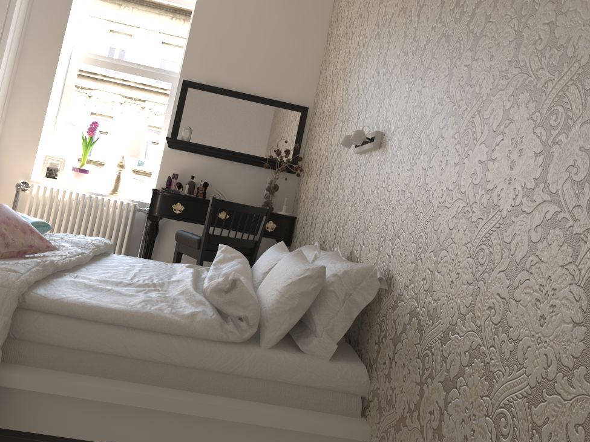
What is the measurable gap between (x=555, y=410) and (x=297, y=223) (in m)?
3.16

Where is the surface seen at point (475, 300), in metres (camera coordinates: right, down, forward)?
(0.40, 0.17, 1.20)

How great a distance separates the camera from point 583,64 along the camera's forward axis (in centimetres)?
95

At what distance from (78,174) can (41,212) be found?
0.41m

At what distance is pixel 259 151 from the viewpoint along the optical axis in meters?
4.38

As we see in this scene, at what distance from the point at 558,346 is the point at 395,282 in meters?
0.82

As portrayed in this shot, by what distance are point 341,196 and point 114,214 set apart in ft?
7.14

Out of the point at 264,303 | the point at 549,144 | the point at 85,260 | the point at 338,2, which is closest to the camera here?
the point at 549,144

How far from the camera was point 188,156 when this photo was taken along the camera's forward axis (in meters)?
4.31

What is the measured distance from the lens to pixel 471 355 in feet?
3.86

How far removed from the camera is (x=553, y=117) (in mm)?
1014

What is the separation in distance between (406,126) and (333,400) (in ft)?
3.12

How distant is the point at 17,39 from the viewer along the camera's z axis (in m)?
3.98

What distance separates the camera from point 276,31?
14.3 ft

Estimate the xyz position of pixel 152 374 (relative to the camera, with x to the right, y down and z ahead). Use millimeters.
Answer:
(-432, 464, 1671)

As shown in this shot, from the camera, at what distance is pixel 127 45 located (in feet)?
14.7

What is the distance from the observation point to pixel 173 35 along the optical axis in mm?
4515

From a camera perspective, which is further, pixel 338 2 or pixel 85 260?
pixel 338 2

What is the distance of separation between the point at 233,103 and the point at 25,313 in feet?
9.79

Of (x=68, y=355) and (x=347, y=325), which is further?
(x=347, y=325)

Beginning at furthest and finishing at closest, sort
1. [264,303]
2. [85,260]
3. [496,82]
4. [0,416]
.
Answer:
1. [85,260]
2. [264,303]
3. [0,416]
4. [496,82]

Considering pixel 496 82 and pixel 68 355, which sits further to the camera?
pixel 68 355

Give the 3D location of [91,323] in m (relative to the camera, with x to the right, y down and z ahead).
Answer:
(-0.62, 0.31, 1.66)
